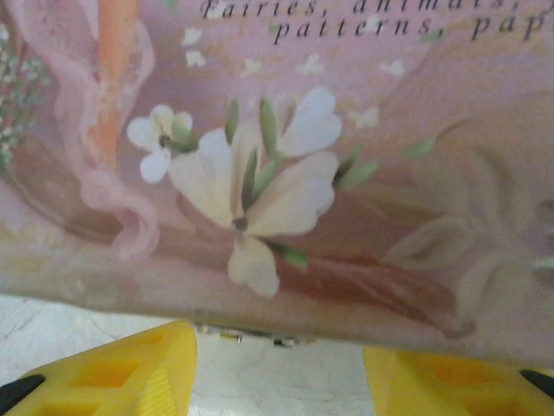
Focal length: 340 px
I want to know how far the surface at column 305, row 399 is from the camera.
131 mm or so.

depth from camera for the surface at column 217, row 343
Its depth is about 138 mm.

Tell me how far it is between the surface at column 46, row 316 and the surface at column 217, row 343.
That's roughly 82 mm.

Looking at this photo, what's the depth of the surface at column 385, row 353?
The surface at column 385, row 353 sits about 76 mm away.

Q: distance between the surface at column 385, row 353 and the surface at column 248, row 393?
They're about 80 mm apart.

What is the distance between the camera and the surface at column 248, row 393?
About 135 mm from the camera.

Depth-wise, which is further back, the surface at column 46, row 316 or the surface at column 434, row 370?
The surface at column 46, row 316 is farther.

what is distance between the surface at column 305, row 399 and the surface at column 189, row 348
About 67 mm, straight-line.

